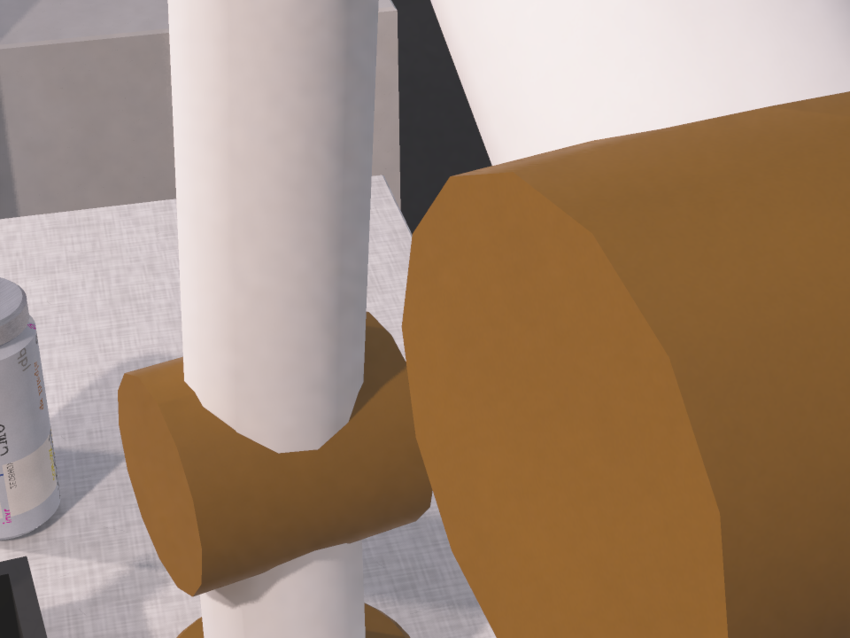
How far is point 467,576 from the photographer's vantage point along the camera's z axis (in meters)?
0.319

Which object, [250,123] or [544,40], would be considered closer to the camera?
[544,40]

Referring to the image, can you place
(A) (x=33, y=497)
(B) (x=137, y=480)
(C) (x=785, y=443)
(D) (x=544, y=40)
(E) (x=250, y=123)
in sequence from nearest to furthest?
(C) (x=785, y=443)
(D) (x=544, y=40)
(E) (x=250, y=123)
(B) (x=137, y=480)
(A) (x=33, y=497)

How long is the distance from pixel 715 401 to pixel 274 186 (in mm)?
407

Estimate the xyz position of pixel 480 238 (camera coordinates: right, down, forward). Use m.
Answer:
(0.009, -0.013, 0.278)

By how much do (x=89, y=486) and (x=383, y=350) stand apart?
331 mm

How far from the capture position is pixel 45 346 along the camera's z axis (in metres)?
1.137

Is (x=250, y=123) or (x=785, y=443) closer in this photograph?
(x=785, y=443)

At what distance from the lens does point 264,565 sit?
733mm

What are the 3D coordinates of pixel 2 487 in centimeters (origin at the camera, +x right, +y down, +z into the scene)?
(-22.8, 9.1, 94.5)

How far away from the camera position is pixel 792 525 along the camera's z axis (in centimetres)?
24.1

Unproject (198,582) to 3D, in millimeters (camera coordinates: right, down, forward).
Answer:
(-93, 108, 720)

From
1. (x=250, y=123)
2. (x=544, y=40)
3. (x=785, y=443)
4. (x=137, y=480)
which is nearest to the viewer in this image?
(x=785, y=443)

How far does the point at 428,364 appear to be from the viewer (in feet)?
1.016

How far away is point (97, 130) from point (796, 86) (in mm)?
2063

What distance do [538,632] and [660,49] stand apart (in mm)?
100

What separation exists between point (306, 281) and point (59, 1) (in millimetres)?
1758

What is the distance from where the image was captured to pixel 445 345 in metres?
0.301

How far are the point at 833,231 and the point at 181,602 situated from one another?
714 millimetres

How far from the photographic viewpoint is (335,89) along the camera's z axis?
24.18 inches

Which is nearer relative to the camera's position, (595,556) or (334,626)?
(595,556)

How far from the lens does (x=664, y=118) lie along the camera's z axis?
0.285 metres

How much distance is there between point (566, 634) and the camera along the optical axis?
28.7 cm
